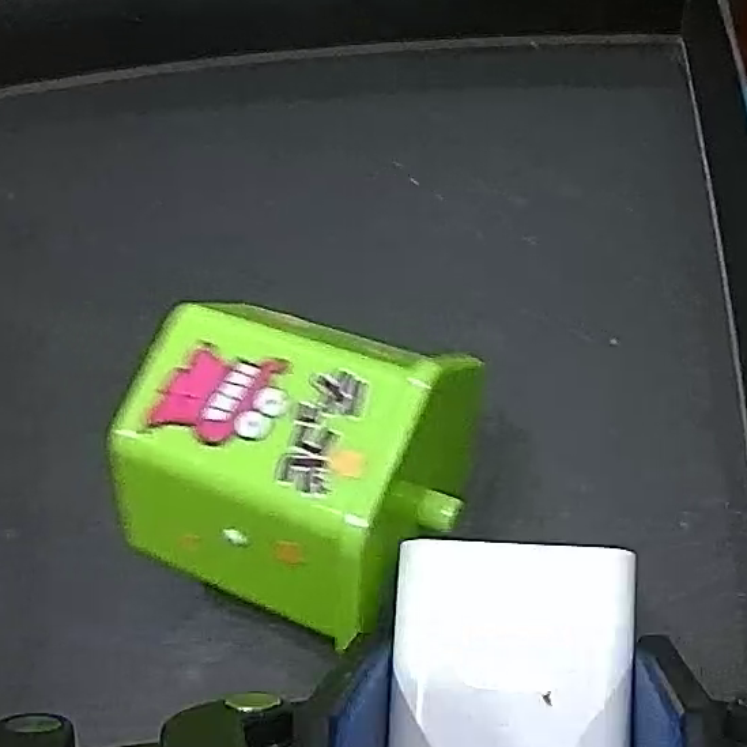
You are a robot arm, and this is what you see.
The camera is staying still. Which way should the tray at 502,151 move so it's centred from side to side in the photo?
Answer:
left
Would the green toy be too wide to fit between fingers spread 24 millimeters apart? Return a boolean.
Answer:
True
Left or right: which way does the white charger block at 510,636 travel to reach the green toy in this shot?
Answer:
left
